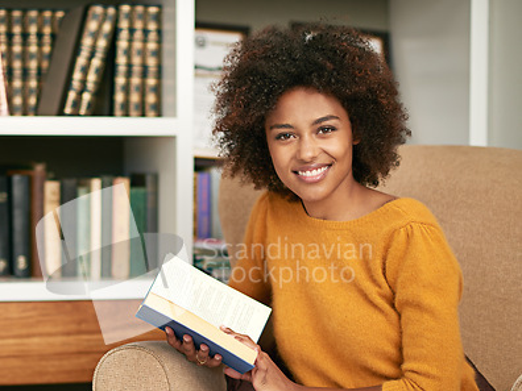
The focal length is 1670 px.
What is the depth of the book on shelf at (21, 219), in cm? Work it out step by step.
Endpoints: (19, 174), (21, 277)
Actual size: about 22.8 cm
Apparent size = sqrt((21 - 19)^2 + (277 - 174)^2) = 103 px
Depth = focal length * actual size / apparent size = 1670 * 22.8 / 103 = 369.7 cm
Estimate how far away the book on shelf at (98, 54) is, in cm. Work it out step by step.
Endpoints: (113, 6), (84, 115)
Actual size: about 24.9 cm
Apparent size = sqrt((113 - 84)^2 + (115 - 6)^2) = 113 px
Depth = focal length * actual size / apparent size = 1670 * 24.9 / 113 = 368.0 cm
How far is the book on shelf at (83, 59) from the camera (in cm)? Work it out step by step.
Endpoints: (97, 4), (68, 114)
Actual size: about 25.0 cm
Apparent size = sqrt((97 - 68)^2 + (114 - 4)^2) = 114 px
Depth = focal length * actual size / apparent size = 1670 * 25.0 / 114 = 366.2 cm
